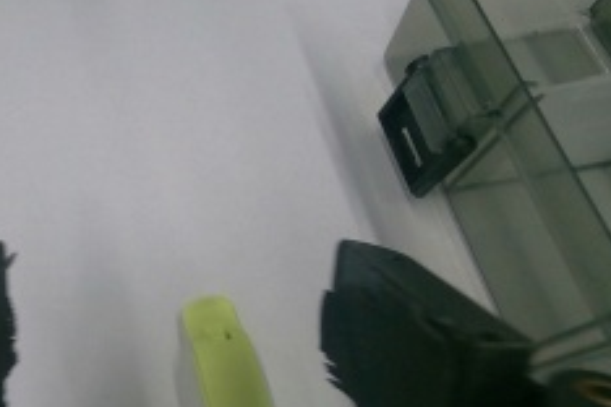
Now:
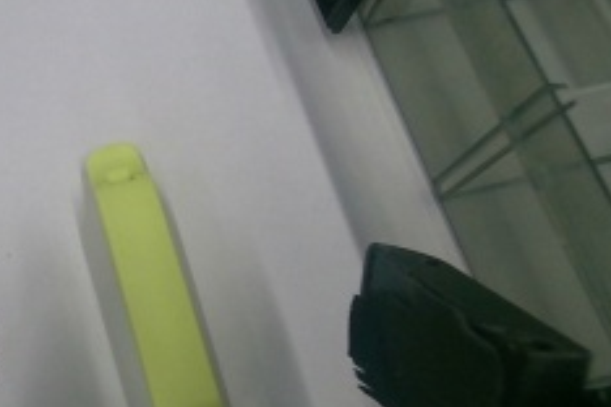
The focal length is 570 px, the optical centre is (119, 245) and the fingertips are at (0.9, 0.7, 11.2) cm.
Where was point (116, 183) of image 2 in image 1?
[212, 338]
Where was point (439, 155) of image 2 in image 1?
[527, 327]
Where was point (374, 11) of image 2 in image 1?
[458, 184]
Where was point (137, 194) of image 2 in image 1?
[233, 351]
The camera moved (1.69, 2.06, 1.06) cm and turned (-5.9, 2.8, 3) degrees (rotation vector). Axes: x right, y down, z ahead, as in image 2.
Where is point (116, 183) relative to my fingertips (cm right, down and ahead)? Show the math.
In image 1: (212, 338)
Lens distortion: small
Without the rotation = (212, 338) rotated by (5.9, -2.8, -3) degrees = (186, 274)
Shift in y = 274 - 183 = 91 px
Pixels from centre = 274 - 245 = 29 px
Depth = (focal length * move down - pixels from centre * move ahead) / shift = (570 * 2.06 - 29 * 1.06) / 91 = (1174.2 - 30.74) / 91 = 1143.46 / 91 = 12.6 cm
Right of the camera = (x - centre x) * depth / focal length = (116 - 119) * 12.6 / 570 = -0.1 cm
Down from the camera = (y - centre y) * depth / focal length = (183 - 245) * 12.6 / 570 = -1.4 cm
From the fingertips = (right, down, depth) - fingertips = (-0.1, -1.4, 12.6) - (0.9, 0.7, 11.2) = (-1.0, -2.1, 1.4) cm
Between the fingers? no
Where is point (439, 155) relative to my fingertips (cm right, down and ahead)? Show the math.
In image 1: (527, 327)
Lens distortion: small
Without the rotation = (527, 327) rotated by (5.9, -2.8, -3) degrees = (486, 246)
Shift in y = 246 - 155 = 91 px
Pixels from centre = 246 - 245 = 1 px
Depth = (focal length * move down - pixels from centre * move ahead) / shift = (570 * 2.06 - 1 * 1.06) / 91 = (1174.2 - 1.06) / 91 = 1173.14 / 91 = 12.9 cm
Right of the camera = (x - centre x) * depth / focal length = (439 - 119) * 12.9 / 570 = 7.2 cm
Down from the camera = (y - centre y) * depth / focal length = (155 - 245) * 12.9 / 570 = -2.0 cm
From the fingertips = (right, down, depth) - fingertips = (7.2, -2.0, 12.9) - (0.9, 0.7, 11.2) = (6.3, -2.7, 1.7) cm
Between the fingers? no
